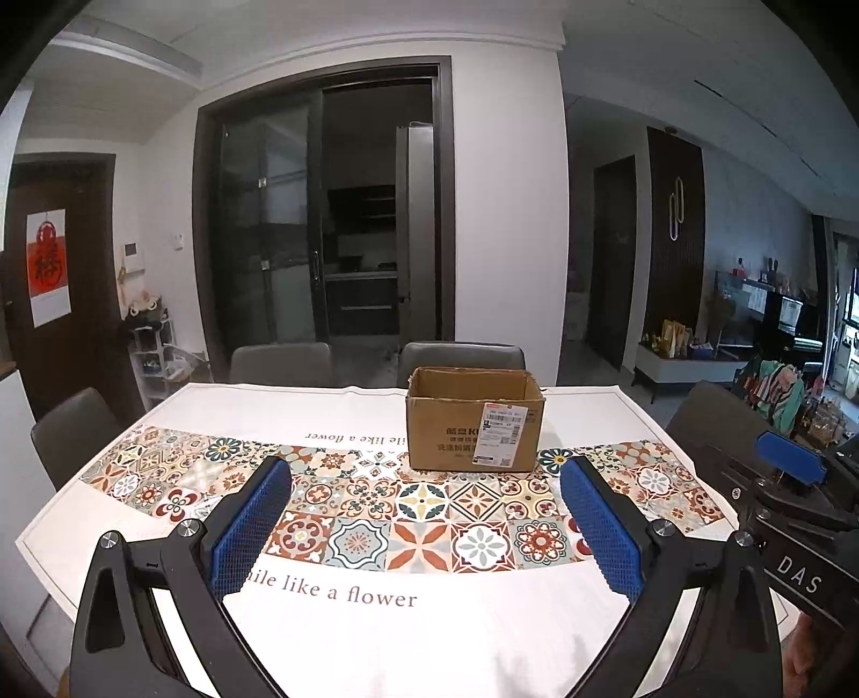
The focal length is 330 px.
the cardboard box real width (centimetres):
22.9
depth order the tablecloth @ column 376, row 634 vs the cardboard box - farther:
cardboard box
